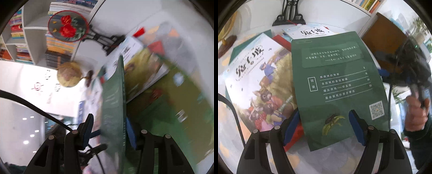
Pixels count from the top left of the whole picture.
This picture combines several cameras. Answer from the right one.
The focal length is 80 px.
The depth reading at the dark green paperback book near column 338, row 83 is 12 centimeters.
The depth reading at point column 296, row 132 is 10 centimeters.
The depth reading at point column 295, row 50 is 13 centimeters.
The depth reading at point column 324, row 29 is 24 centimeters.
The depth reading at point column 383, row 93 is 12 centimeters.
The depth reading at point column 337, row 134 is 11 centimeters.
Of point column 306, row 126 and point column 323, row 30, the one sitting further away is point column 323, row 30.
